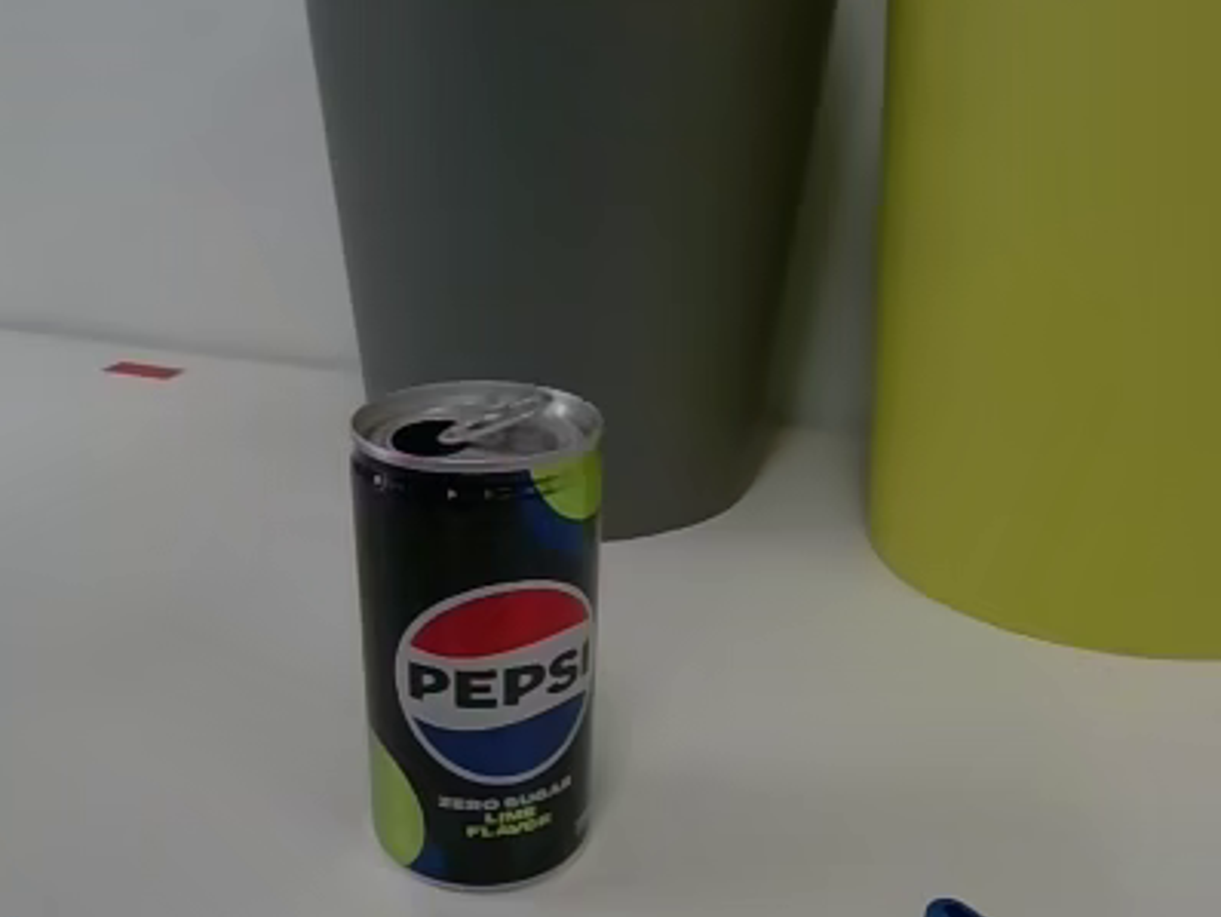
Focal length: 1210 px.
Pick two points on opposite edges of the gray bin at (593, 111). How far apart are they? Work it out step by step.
Physical span ≈ 16.4 cm
Edge pixels: (335, 177), (802, 177)
Span in pixels = 802 - 335 = 467 px
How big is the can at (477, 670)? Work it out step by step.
Physical span ≈ 11.1 cm
Edge pixels: (477, 384), (477, 887)
Span in pixels = 887 - 384 = 503 px
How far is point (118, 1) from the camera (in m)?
0.623
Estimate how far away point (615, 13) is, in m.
0.355
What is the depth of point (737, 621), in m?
0.393
